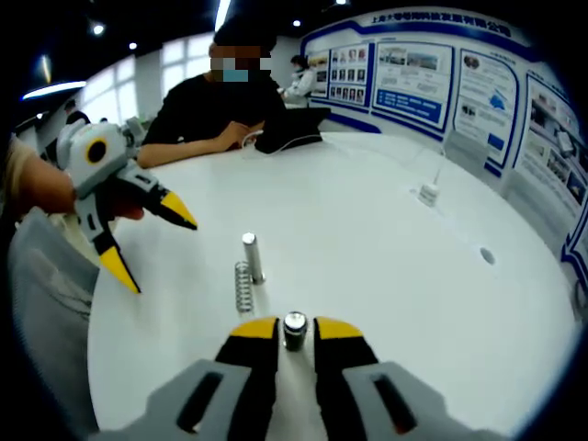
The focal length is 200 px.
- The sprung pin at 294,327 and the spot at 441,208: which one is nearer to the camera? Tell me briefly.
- the sprung pin at 294,327
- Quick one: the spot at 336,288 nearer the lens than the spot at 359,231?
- Yep
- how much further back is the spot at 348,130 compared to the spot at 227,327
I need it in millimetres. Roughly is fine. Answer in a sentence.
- It's 2698mm farther away.
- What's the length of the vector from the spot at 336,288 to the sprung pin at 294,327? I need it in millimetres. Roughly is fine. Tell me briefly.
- 81mm or so.
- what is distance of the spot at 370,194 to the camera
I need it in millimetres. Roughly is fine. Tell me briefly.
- Roughly 331mm.
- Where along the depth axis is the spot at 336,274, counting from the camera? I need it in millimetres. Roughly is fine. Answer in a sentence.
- It's about 197mm away.
